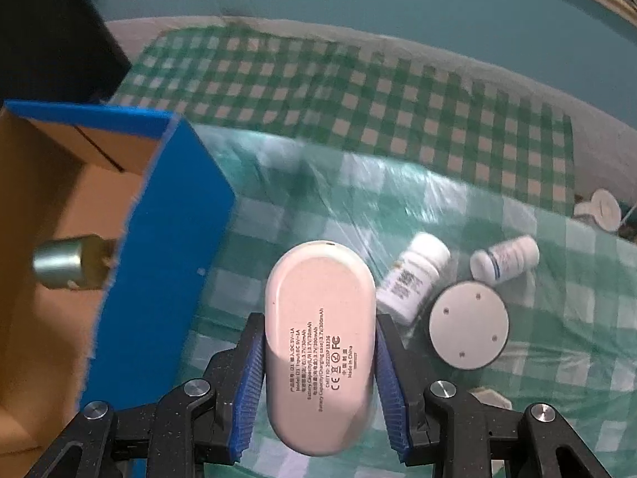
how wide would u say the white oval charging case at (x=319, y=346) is Roughly 3.2 cm.
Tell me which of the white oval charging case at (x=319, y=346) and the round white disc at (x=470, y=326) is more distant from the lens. The round white disc sits farther back.
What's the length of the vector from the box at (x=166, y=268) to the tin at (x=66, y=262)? That's roughly 11.4 cm.
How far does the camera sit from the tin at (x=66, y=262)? 21.7 cm or so.
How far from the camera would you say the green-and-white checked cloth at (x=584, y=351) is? 20.9 cm or so.
